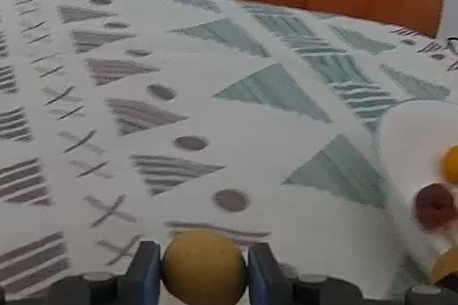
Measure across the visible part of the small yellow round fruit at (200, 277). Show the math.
Real size ≈ 2.1 cm
Opposite edges: (187, 304), (224, 235)
Size in the image = √((224 - 187)² + (304 - 235)²) = 78 px
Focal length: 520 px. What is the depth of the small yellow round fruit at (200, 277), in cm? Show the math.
Depth = focal length × real size / size in the image = 520 × 2.1 / 78 = 14.0 cm
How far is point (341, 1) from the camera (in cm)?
82.0
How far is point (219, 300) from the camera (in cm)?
13.2
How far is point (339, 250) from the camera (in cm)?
24.1
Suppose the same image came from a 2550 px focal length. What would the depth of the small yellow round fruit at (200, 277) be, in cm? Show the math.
Depth = focal length × real size / size in the image = 2550 × 2.1 / 78 = 68.7 cm
